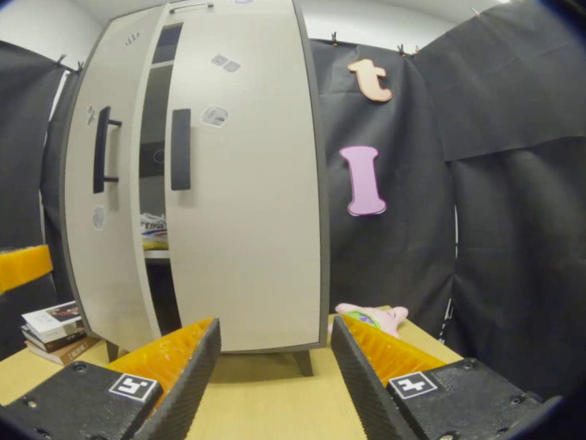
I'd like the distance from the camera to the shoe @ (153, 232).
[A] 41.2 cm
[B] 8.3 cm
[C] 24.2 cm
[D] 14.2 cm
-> A
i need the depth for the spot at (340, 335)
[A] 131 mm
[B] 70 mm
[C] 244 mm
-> A
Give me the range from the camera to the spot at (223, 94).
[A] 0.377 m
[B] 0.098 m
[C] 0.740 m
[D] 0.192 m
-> A
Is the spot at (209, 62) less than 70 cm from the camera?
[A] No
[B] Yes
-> B
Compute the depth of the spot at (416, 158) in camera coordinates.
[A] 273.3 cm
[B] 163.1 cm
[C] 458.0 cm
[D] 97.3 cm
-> D
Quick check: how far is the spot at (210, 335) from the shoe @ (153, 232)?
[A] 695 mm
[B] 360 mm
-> B
